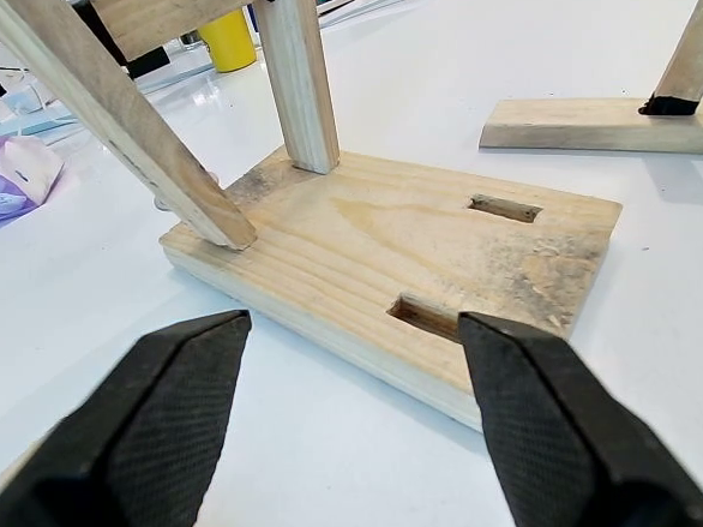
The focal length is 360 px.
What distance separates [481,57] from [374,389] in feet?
1.339

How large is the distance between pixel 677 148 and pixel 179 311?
1.104 ft

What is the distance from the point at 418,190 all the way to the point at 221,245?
0.411 feet

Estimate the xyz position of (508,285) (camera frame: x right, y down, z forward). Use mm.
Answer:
(65, 9, 152)

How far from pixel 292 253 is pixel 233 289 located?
0.042 meters

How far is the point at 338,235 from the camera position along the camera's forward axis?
21.2cm

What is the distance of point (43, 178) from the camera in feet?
1.324

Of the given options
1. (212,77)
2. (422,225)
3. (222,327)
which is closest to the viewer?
(222,327)

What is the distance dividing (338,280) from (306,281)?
18mm

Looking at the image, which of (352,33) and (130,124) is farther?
(352,33)

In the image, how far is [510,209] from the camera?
20.6 centimetres

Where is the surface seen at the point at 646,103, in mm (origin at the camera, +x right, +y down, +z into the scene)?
(197, -106, 253)

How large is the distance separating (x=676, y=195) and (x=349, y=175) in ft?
0.644

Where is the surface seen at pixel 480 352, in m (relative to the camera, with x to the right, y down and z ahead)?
(0.030, 0.021, 0.084)

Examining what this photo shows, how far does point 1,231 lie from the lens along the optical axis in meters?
0.362

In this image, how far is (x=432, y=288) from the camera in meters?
0.171

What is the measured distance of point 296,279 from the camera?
0.193 metres

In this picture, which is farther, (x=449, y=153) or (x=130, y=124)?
(x=449, y=153)

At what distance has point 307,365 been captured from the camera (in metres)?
0.180

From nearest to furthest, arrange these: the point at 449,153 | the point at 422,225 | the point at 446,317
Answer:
1. the point at 446,317
2. the point at 422,225
3. the point at 449,153

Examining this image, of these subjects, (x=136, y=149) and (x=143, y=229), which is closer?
(x=136, y=149)

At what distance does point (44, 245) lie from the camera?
0.321 metres

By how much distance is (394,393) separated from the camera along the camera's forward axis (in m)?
0.161
